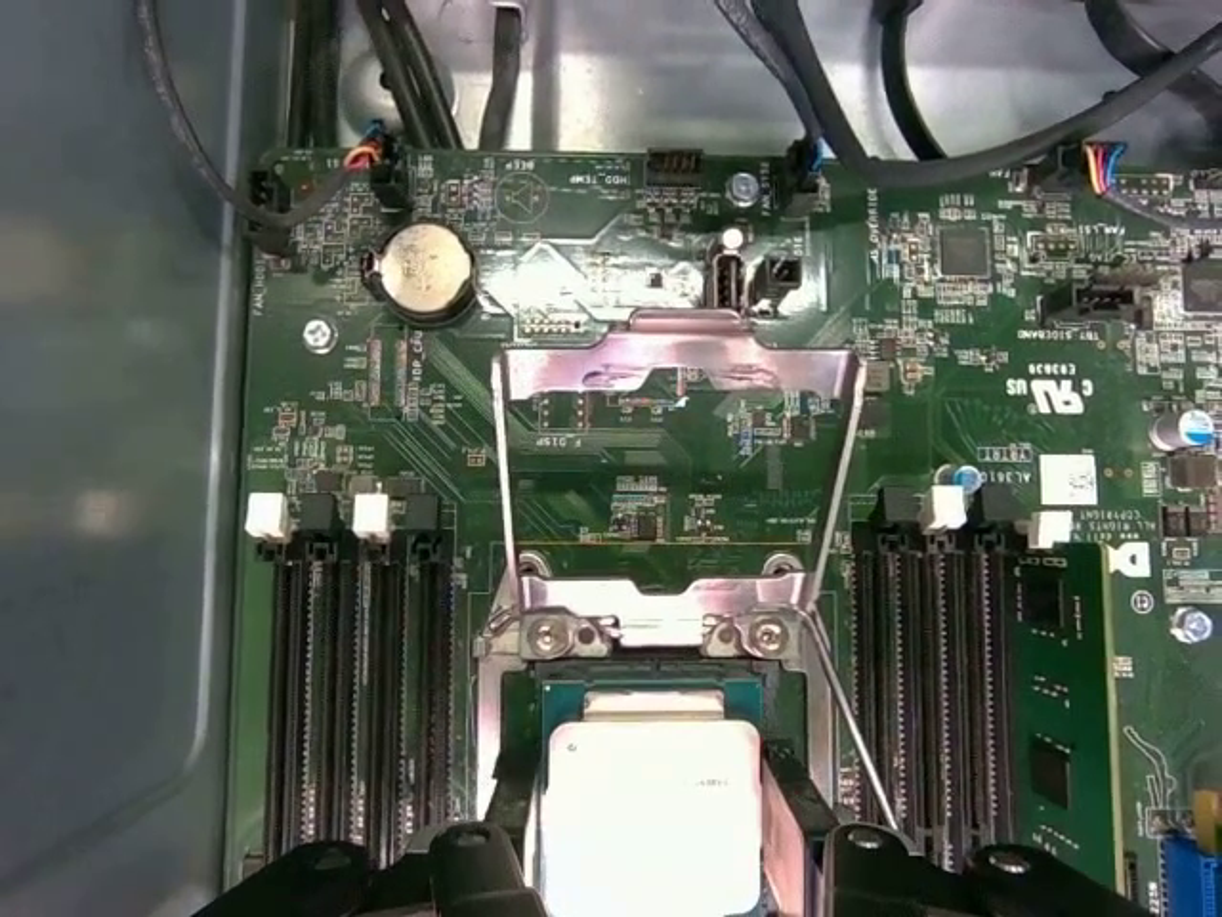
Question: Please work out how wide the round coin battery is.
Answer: 0.022 meters.

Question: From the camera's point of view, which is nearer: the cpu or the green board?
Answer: The cpu.

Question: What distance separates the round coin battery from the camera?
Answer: 0.165 meters.

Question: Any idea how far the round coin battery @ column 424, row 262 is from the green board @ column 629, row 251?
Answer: 0.045 meters.

